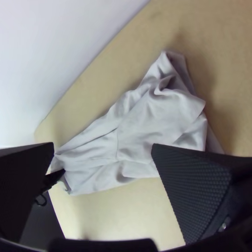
Estimate the camera's range to pixel (22, 37). I need it in cm.
Approximately 26.3 centimetres
From where the camera stands, is pixel (26, 204) or pixel (240, 96) closer?
Pixel (26, 204)
How much greater is the camera distance to the shirt located at (141, 126) than to pixel (223, 111) in cm?
Approximately 10.5 centimetres
